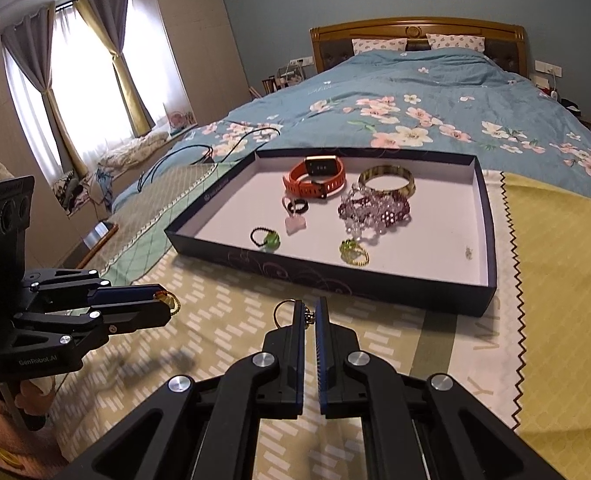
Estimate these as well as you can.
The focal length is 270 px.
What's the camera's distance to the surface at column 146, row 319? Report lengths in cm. About 14.6 cm from the camera.
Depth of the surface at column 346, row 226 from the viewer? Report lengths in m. 0.245 m or so.
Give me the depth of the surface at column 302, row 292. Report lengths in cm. 20.3 cm, roughly.
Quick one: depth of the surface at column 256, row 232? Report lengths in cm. Depth: 27.5 cm.
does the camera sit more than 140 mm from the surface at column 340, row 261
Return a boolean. true
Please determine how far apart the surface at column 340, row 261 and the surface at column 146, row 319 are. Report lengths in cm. 15.2 cm or so.
